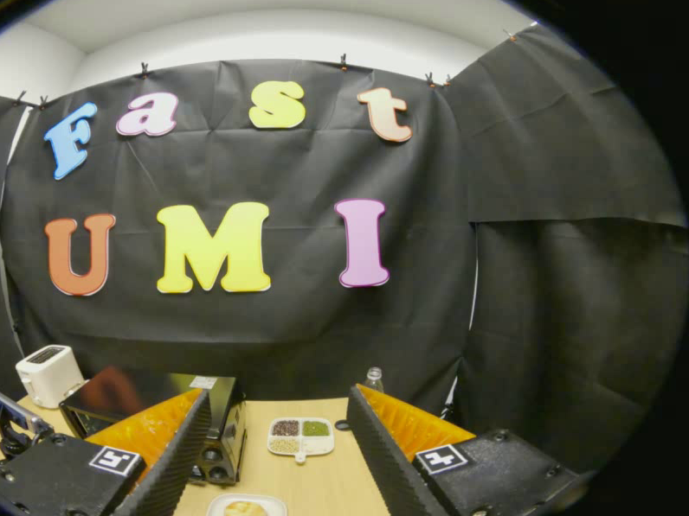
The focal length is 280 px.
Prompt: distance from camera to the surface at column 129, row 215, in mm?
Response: The depth is 647 mm.

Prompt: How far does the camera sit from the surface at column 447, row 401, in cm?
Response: Its depth is about 95.6 cm.

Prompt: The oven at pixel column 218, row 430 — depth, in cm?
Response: I'd estimate 32.1 cm.

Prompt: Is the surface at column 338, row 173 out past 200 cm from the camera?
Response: no

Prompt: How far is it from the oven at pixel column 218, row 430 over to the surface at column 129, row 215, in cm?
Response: Somewhere around 73.7 cm.

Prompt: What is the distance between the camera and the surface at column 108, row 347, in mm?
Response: It's 591 mm away.

